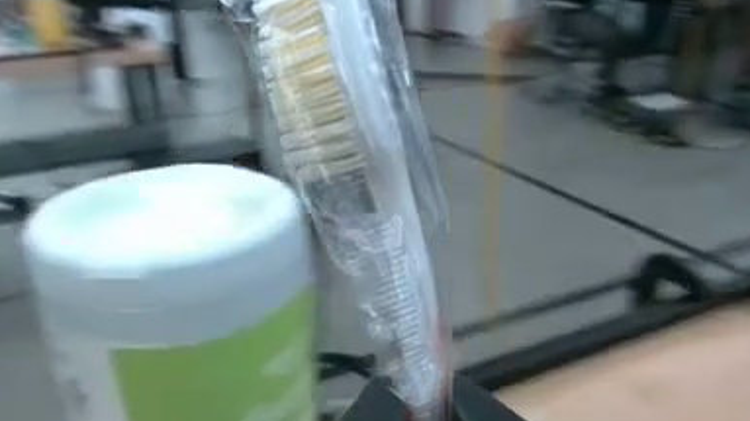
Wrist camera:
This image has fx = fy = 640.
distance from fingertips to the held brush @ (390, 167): 43 millimeters.
